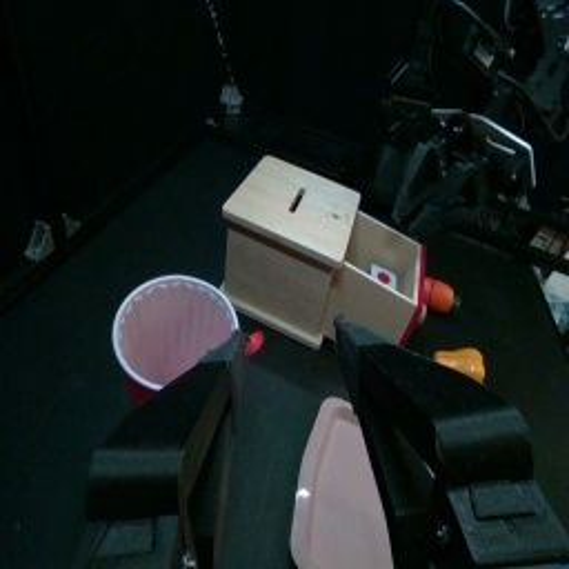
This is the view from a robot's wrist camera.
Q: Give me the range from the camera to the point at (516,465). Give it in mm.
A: 73 millimeters.
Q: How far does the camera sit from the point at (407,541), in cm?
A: 10.0 centimeters.
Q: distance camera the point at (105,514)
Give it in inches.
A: 2.7 inches.
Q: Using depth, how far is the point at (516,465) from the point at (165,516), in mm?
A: 73 millimeters.
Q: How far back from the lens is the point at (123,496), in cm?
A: 6.9 centimeters.
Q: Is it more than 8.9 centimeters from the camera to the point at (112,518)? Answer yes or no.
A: No.
